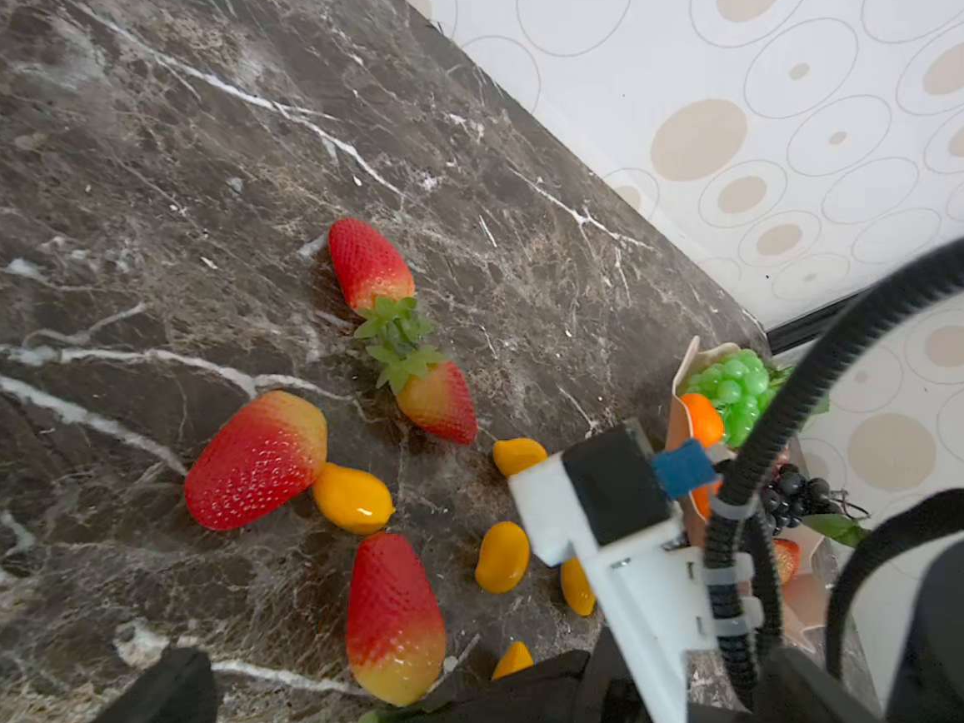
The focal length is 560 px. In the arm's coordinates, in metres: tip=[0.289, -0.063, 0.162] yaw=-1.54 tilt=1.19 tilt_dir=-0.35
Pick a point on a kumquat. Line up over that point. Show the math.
Kumquat: pixel (353, 498)
Spot straight below the gripper: (167, 717)
Error right in the picture ≈ 0.048 m
Error up in the picture ≈ 0.078 m
Picture right, in the arm's axes = (cos(yaw), sin(yaw)) = (cos(-1.54), sin(-1.54)) = (0.031, -1.000)
Picture up, in the arm's axes = (-sin(yaw), cos(yaw)) = (1.000, 0.031)
Move = error right × picture right + error up × picture up = 0.048 × (0.031, -1.000) + 0.078 × (1.000, 0.031) = (0.079, -0.046) m
New position = tip + move = (0.289, -0.063) + (0.079, -0.046) = (0.368, -0.109) m
Length of the move = √(0.079² + (-0.046)²) = 0.091 m
Lined up before the move (within 0.02 m)? 0.091 ≥ 0.02, so no
